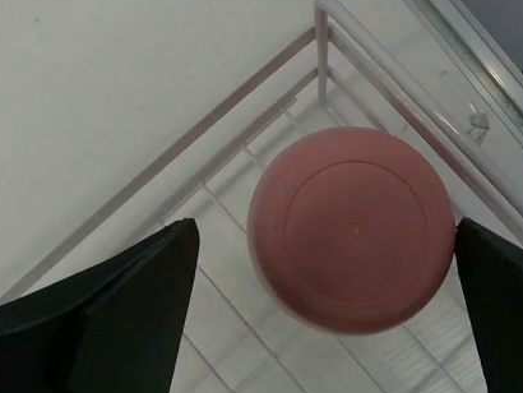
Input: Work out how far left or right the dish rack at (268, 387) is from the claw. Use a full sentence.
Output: The sideways correction needed to align the end effector with the dish rack at (268, 387) is 0.031 m left.
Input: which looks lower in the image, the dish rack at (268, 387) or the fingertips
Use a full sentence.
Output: In the image, the dish rack at (268, 387) appears lower than the fingertips.
